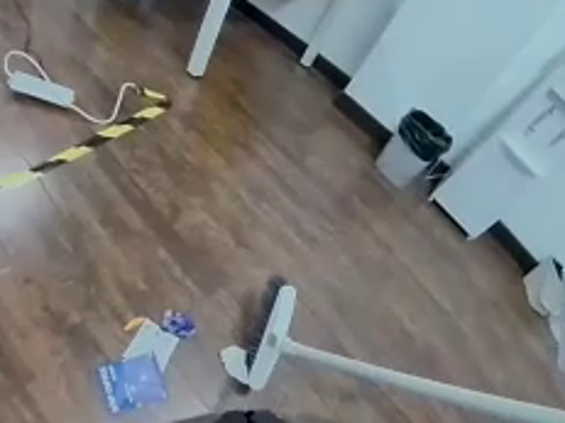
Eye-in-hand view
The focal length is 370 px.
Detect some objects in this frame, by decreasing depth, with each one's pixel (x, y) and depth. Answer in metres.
black trash can: [419, 143]; 1.450 m
white power strip: [23, 84]; 1.005 m

